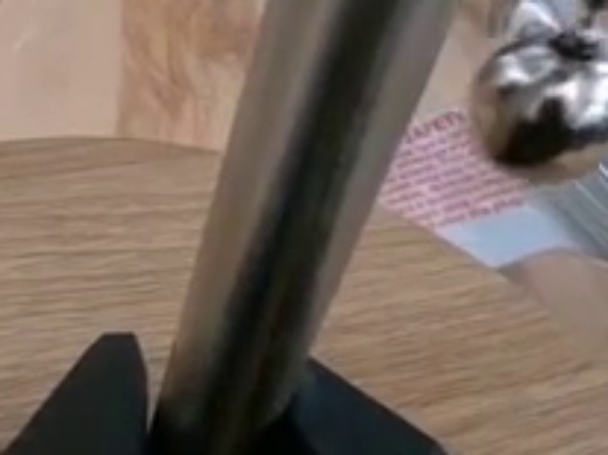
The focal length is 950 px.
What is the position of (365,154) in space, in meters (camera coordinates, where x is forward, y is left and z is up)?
(0.067, -0.004, 0.005)

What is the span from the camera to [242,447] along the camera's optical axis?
86 mm

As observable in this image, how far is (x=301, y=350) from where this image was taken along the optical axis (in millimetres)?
80

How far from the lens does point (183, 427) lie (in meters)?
0.085

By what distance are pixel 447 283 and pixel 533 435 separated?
2.4 centimetres

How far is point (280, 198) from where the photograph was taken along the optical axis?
69 mm

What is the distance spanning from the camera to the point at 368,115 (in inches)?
2.55

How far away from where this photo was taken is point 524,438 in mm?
123

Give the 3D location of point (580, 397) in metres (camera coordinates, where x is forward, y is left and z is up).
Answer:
(0.131, -0.034, -0.022)

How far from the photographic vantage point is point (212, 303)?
77 millimetres

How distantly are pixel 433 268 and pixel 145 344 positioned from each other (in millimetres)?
43

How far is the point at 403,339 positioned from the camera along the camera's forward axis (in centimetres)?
12.9

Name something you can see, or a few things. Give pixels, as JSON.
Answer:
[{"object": "pull chain", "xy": [544, 101]}]

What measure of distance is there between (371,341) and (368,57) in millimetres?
70
